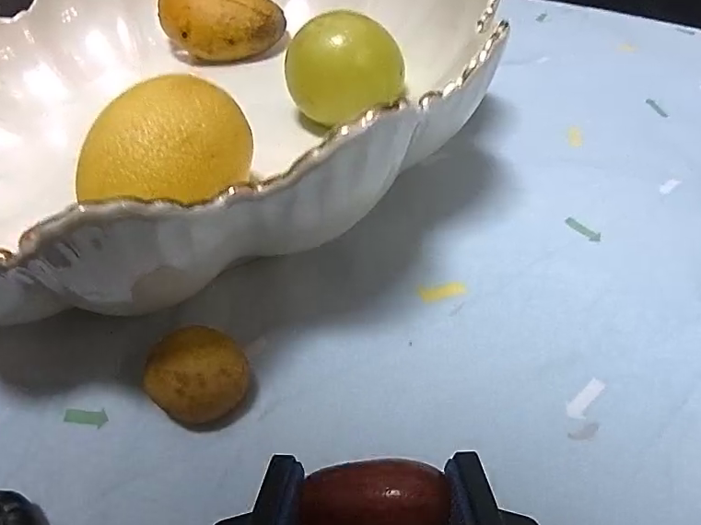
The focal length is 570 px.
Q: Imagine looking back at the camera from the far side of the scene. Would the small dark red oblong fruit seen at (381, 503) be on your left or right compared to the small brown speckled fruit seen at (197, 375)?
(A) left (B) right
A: A
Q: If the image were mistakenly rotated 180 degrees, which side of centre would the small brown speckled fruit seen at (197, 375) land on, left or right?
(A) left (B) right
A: B
